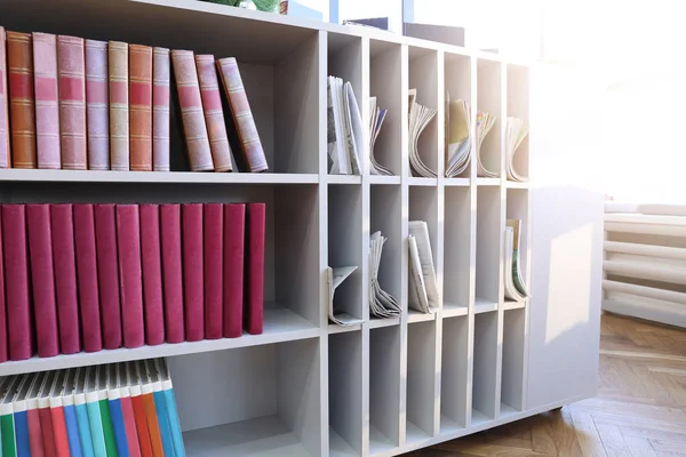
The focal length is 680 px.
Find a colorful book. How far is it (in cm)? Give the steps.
Pixel: (72, 102)
Endpoints: (70, 37), (74, 169)
Apparent size = √((74 - 70)² + (169 - 37)²) = 132 px
Actual size ≈ 26.7 cm
Distance from the camera = focal length × actual size / apparent size = 680 × 26.7 / 132 = 137.5 cm
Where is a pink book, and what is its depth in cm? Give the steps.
Pixel: (42, 279)
Endpoints: (37, 205), (48, 355)
Apparent size = √((48 - 37)² + (355 - 205)²) = 150 px
Actual size ≈ 30.4 cm
Distance from the camera = focal length × actual size / apparent size = 680 × 30.4 / 150 = 137.8 cm
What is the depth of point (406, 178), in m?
1.68
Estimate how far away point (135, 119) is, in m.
1.41
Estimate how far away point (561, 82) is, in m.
1.93
